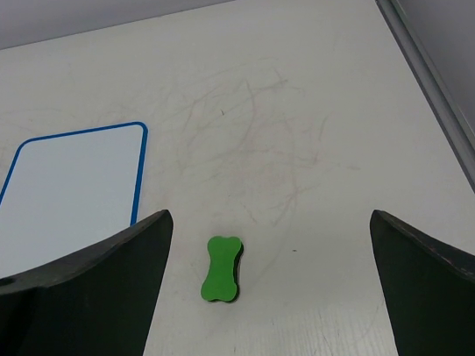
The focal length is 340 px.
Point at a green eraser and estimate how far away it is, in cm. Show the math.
Location: (220, 286)
Opposite edges: (219, 300), (224, 238)
Apparent span = √((224 - 219)² + (300 - 238)²) = 62 px
Actual span ≈ 7.0 cm
Distance from the camera = focal length × actual span / apparent span = 340 × 7.0 / 62 = 38.4 cm
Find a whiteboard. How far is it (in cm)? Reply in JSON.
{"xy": [70, 192], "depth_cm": 47.5}
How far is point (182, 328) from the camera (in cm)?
36.0
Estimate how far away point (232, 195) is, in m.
0.436
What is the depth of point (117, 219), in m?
0.443
